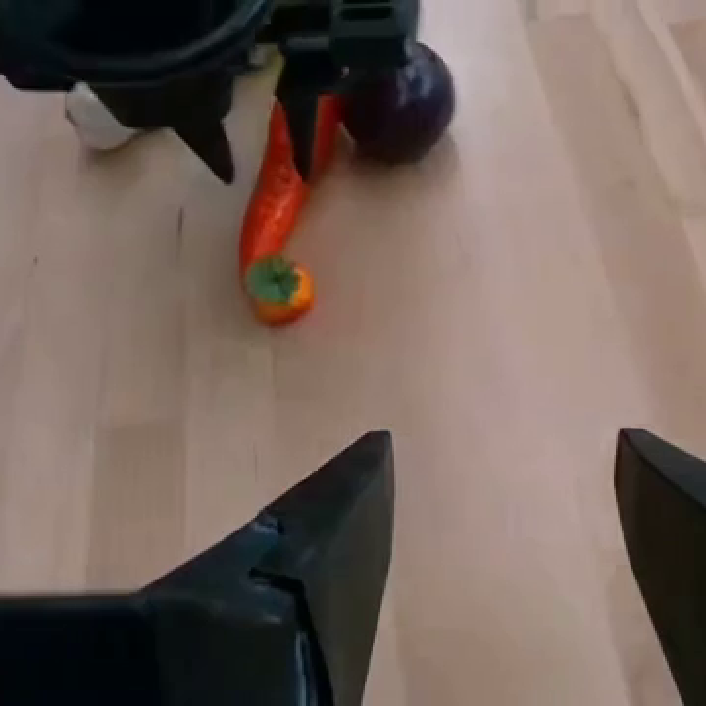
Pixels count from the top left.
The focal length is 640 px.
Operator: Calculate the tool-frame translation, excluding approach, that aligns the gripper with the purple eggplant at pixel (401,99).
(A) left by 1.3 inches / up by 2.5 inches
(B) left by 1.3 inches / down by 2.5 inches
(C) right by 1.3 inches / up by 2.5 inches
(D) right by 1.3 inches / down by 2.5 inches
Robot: (A)
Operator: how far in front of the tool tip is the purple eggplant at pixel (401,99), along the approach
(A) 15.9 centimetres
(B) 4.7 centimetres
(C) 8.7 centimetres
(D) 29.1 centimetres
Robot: (D)
